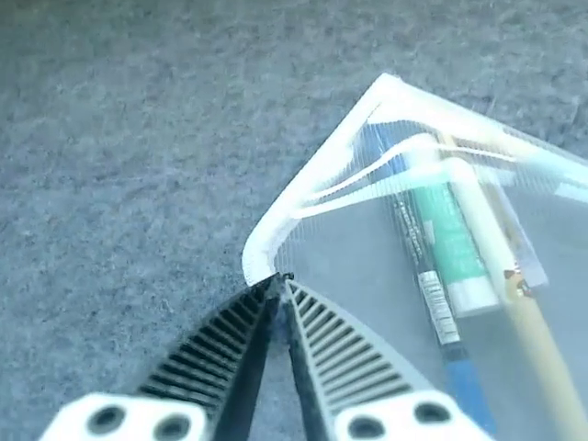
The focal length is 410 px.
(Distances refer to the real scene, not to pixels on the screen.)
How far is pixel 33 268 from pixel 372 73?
21.6 centimetres

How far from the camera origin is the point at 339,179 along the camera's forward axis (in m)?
0.199

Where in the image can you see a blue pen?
(458, 367)

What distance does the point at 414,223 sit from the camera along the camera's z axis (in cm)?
17.9

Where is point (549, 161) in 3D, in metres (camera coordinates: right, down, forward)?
(0.111, -0.026, 0.180)

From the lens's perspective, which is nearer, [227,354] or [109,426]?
[109,426]

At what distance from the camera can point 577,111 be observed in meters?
0.199

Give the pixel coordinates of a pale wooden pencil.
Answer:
[541,349]

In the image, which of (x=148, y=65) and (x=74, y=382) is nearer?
(x=74, y=382)

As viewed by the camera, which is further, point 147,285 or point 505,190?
point 147,285

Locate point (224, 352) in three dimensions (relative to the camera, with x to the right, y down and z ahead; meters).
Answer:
(-0.016, 0.031, 0.098)

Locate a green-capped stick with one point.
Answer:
[451, 243]

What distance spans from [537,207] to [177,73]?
217 millimetres

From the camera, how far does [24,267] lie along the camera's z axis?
8.98 inches

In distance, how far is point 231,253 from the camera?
20.6cm

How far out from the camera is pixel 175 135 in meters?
0.245

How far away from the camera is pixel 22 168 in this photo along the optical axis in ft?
0.852

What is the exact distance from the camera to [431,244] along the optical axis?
0.173 m

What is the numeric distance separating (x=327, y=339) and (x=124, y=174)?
0.184 metres

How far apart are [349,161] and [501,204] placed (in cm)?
6.9
